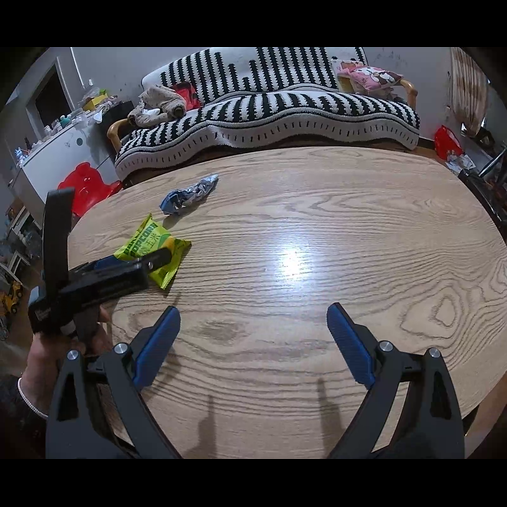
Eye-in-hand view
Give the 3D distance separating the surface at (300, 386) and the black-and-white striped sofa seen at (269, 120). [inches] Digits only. 33.2
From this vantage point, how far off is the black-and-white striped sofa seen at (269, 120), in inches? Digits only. 25.8
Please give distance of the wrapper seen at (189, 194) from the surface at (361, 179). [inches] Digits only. 11.5
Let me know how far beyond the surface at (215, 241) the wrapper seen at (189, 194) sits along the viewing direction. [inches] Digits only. 1.5
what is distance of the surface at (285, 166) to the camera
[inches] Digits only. 13.2
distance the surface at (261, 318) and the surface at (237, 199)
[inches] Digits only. 7.6
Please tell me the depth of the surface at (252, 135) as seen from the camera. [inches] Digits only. 27.9
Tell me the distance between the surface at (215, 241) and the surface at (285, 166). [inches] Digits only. 7.8
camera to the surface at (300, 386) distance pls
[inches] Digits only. 5.4
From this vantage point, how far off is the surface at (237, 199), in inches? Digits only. 11.8
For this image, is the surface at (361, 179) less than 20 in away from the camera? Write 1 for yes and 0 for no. 1
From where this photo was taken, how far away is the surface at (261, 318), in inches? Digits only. 7.2
